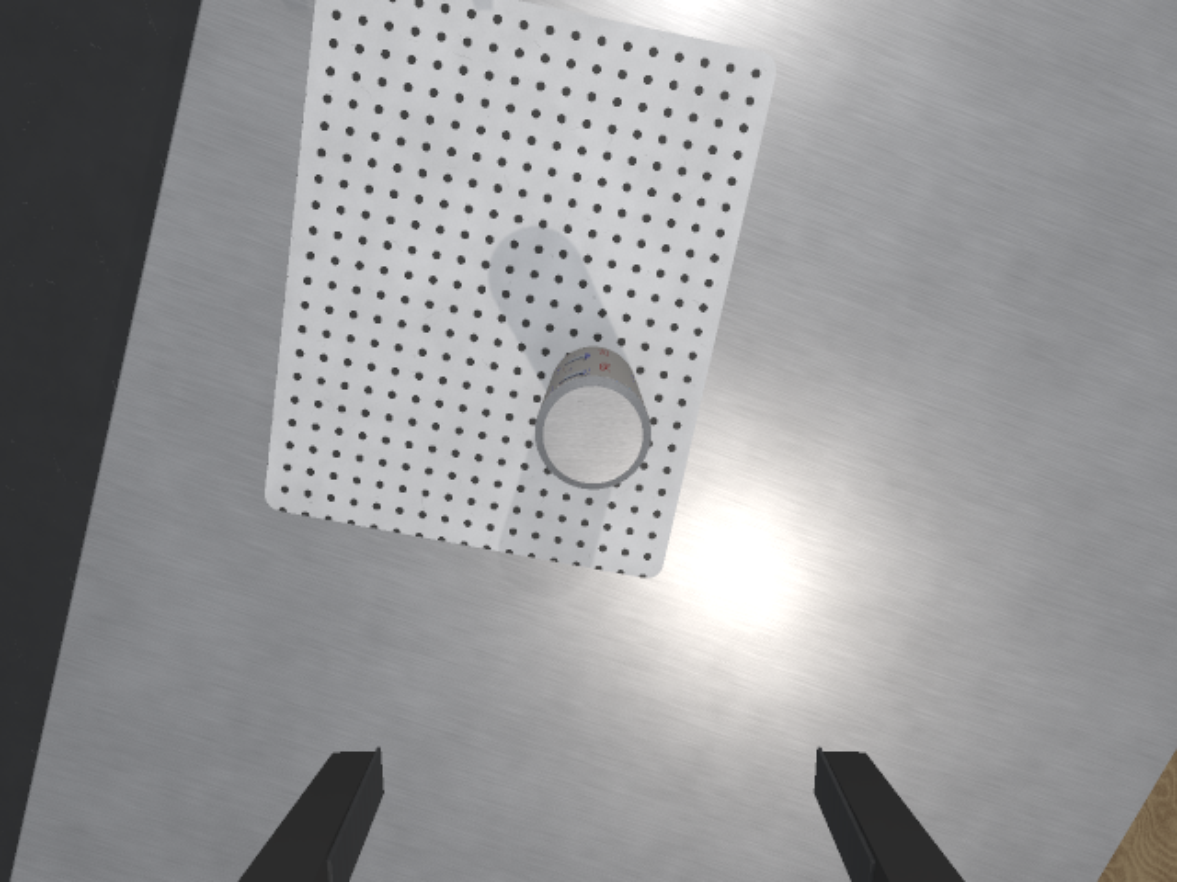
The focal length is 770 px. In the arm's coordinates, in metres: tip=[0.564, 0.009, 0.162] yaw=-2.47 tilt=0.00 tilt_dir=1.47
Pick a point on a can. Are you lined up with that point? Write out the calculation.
Can: at (593, 419)
Where the gripper would land: (595, 449)
Gap right in the image ~ -0.001 m
Gap up in the image ~ 0.013 m
Image right, in the arm's axes = (cos(yaw), sin(yaw)) = (cos(-2.47), sin(-2.47)) = (-0.783, -0.622)
Image up, in the arm's axes = (-sin(yaw), cos(yaw)) = (0.622, -0.783)
Move = gap right * image right + gap up * image up = -0.001 * (-0.783, -0.622) + 0.013 * (0.622, -0.783) = (0.009, -0.010) m
Target = tip + move = (0.564, 0.009) + (0.009, -0.010) = (0.573, -0.001) m
Distance to move = sqrt(0.009**2 + (-0.010)**2) = 0.013 m
Lined up (within 0.02 m)? 0.013 < 0.02, so yes
